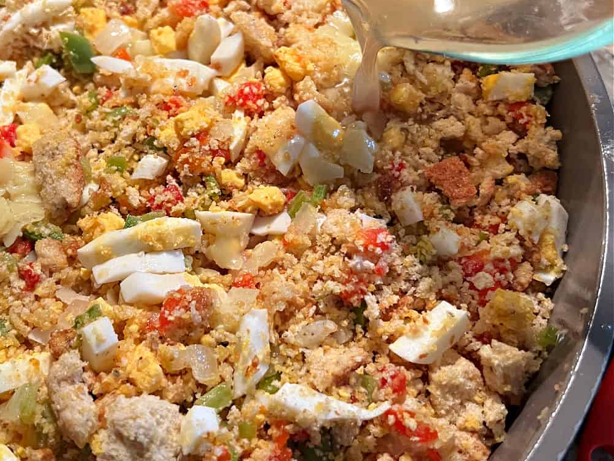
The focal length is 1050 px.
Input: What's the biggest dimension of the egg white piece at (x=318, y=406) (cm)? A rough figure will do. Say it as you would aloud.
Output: three centimetres
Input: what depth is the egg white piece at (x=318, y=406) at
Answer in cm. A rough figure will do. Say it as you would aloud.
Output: twenty-seven centimetres
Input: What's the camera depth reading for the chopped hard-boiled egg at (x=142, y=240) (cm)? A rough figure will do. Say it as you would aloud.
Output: twenty-nine centimetres
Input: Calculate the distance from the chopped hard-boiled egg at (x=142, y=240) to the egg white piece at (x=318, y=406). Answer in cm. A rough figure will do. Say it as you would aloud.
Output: seven centimetres
